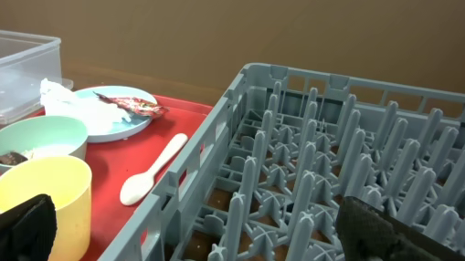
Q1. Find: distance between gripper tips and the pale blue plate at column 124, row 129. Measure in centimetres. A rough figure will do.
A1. 40 cm

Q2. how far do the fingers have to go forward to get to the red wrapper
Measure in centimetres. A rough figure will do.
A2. 38 cm

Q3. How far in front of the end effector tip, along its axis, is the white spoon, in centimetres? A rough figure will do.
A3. 22 cm

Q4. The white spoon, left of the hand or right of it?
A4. Left

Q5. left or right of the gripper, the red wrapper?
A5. Left

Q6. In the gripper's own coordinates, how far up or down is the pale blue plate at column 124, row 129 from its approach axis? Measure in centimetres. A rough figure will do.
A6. 17 cm down

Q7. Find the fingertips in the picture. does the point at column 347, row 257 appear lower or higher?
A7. Lower

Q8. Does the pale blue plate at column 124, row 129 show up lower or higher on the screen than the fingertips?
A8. Higher

